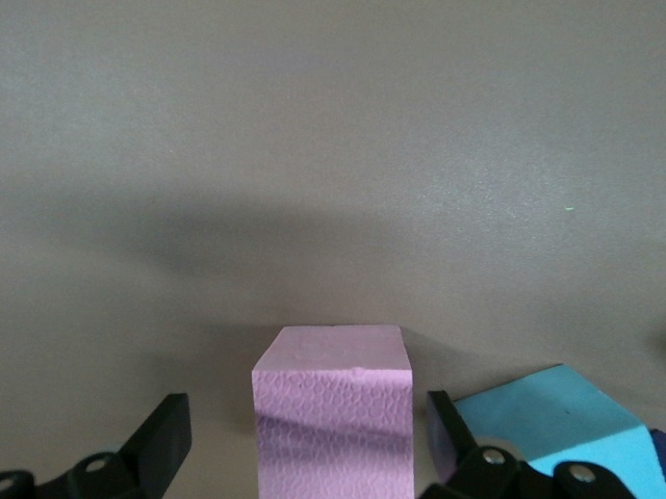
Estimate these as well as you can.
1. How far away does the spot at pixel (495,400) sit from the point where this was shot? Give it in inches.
7.7 inches.
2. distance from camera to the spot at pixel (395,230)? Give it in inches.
8.0 inches.
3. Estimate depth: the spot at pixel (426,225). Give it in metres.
0.201 metres.
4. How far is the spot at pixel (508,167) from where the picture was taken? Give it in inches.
7.7 inches.
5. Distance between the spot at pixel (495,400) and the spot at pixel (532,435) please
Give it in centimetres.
3.1 centimetres.
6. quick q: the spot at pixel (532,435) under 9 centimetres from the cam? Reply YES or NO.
NO.
